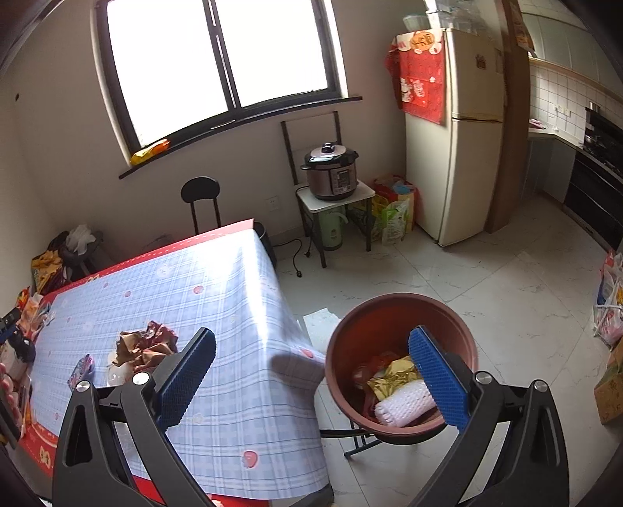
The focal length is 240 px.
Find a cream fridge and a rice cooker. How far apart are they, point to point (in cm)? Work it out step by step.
Cream fridge: at (453, 159), depth ≈ 103.8 cm
Rice cooker: at (329, 168), depth ≈ 111.6 cm
Gap in the image plane ≈ 67.4 cm
Depth gap = 111.6 − 103.8 = 7.8 cm
Total distance = √(gap in the image plane² + depth gap²) = √(67.4² + 7.8²) = 67.8 cm
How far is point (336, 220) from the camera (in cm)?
148.9
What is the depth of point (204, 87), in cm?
106.6
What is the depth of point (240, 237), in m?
0.610
